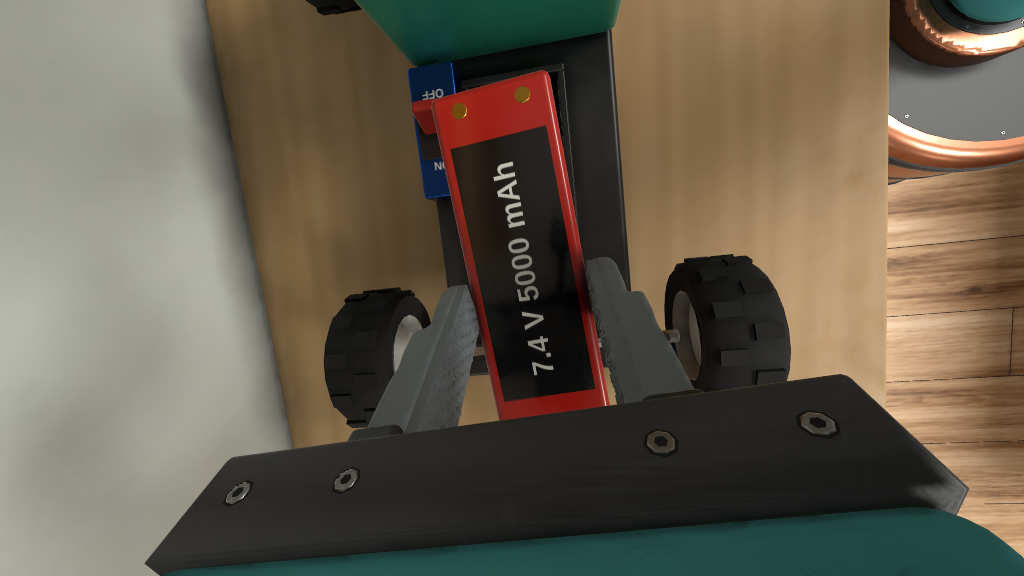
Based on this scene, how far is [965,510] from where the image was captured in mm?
1145

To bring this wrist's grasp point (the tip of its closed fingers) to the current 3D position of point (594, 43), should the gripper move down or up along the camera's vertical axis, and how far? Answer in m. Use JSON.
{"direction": "up", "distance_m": 0.145}

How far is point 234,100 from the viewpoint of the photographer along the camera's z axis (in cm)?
35.0

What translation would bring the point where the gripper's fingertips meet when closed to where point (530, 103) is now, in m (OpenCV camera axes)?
(0.000, -0.070, -0.014)

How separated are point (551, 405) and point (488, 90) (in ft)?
0.403

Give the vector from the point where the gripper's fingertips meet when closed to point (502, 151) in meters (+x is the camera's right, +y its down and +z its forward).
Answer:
(-0.011, -0.053, -0.011)

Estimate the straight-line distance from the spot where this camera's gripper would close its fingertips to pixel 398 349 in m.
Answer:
0.146

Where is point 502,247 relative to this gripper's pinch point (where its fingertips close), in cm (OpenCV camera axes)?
(-1.1, -1.8, -0.6)

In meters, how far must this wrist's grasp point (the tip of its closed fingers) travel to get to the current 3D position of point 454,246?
0.111

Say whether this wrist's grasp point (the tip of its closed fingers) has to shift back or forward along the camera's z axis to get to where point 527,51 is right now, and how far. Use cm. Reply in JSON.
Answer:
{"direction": "forward", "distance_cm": 7.4}

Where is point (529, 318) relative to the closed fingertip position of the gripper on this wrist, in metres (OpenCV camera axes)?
(0.000, 0.010, -0.004)

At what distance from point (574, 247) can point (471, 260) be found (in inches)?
1.58

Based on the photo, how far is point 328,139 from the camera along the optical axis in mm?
343

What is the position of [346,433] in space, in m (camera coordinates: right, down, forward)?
(-0.167, 0.146, 0.383)

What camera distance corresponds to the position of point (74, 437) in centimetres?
22.9

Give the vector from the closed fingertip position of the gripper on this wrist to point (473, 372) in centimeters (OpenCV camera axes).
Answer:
(-3.4, 5.5, 10.7)

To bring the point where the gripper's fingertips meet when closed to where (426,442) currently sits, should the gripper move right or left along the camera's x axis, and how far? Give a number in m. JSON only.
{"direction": "left", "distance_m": 0.022}

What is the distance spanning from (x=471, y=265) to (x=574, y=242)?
0.041 metres

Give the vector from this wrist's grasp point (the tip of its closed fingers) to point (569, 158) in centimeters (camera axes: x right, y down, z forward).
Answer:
(2.6, -7.7, 6.6)

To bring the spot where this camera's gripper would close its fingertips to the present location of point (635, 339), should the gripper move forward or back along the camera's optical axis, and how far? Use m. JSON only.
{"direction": "back", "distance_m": 0.057}
